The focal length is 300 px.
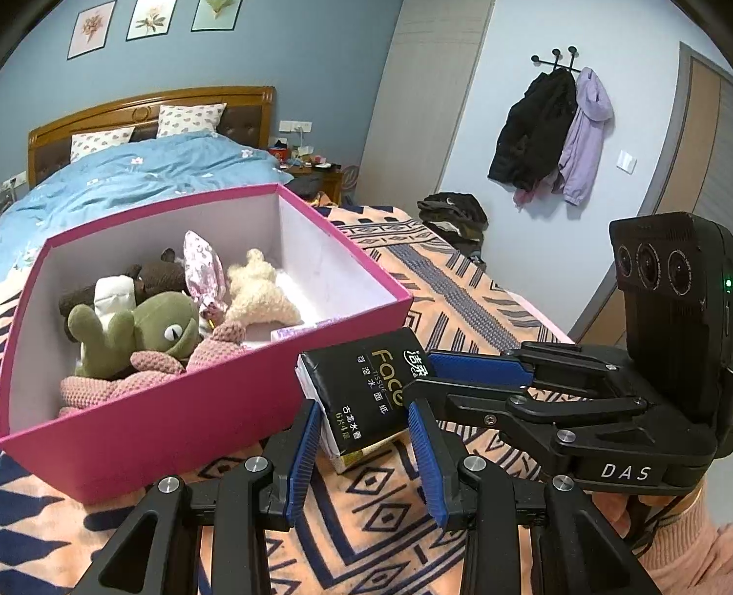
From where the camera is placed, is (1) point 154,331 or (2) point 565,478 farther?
(1) point 154,331

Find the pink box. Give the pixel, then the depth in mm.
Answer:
[179, 426], 133 mm

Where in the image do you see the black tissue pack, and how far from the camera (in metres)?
(365, 387), 0.124 metres

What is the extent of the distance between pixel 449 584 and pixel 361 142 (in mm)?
2605

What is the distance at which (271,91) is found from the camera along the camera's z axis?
1.614 m

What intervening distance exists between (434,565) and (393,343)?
0.555 feet

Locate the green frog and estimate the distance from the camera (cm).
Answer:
(155,329), 19.5 cm

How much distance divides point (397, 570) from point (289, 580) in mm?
74

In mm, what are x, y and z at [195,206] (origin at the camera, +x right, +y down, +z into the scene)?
(-187, -105, 284)

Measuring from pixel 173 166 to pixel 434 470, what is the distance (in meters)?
1.558

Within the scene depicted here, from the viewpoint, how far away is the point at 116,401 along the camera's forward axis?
0.095m

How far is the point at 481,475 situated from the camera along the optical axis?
0.067 meters

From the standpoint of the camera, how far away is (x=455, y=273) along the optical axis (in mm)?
484

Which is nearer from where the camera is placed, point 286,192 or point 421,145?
point 286,192

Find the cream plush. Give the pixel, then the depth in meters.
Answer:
(260, 295), 0.267 meters

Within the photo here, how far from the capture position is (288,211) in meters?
0.332

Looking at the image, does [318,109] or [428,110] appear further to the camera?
[318,109]

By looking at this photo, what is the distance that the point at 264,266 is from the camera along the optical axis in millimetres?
304

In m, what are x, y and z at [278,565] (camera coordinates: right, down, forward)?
(-0.058, 0.170, 0.130)

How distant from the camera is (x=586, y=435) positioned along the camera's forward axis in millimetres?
73

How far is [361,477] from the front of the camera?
0.648 feet
